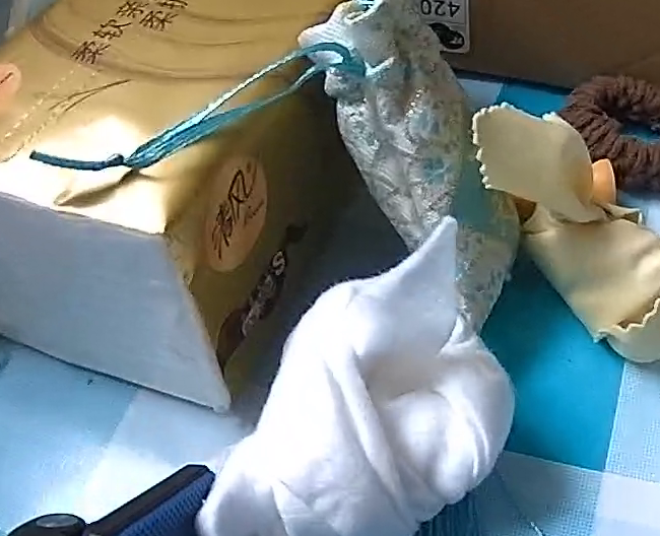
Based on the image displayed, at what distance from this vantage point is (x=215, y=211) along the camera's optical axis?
0.481 ft

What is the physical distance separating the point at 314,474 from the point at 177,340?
51 mm

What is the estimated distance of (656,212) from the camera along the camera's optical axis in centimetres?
20.2

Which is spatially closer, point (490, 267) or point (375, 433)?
point (375, 433)

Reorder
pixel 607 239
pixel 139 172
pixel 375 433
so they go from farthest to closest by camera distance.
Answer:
pixel 607 239
pixel 139 172
pixel 375 433

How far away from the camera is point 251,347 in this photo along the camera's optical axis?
0.173 metres

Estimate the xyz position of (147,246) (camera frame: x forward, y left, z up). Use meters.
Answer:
(0.136, 0.034, 0.004)

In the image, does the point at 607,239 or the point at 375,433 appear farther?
the point at 607,239

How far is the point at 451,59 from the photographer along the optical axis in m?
0.249

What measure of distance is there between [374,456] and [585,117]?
0.137 m

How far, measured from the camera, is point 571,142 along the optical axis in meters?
0.158

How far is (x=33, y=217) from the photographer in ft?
0.478

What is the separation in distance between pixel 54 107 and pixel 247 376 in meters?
0.077

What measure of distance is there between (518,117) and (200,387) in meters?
0.091

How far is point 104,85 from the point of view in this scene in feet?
0.539

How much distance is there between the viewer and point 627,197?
20.7cm

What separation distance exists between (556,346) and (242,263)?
77mm

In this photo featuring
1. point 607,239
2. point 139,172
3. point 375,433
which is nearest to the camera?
point 375,433

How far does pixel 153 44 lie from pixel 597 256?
116 millimetres

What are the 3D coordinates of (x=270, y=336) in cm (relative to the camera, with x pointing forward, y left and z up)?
(18.3, 1.5, -1.6)

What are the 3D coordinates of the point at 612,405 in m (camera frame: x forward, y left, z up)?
(0.163, -0.064, -0.032)

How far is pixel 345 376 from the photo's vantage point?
12.1cm

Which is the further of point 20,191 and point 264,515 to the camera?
point 20,191
